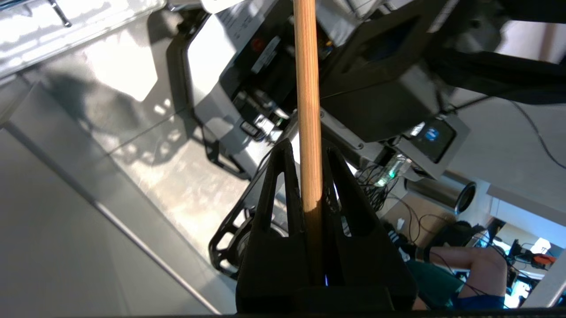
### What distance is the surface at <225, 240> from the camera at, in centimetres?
48.3

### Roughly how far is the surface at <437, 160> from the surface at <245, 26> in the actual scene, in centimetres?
48.7

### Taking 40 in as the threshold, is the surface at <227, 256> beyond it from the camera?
Nope.

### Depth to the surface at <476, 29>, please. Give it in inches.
10.4

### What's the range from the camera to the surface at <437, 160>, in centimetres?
52.6

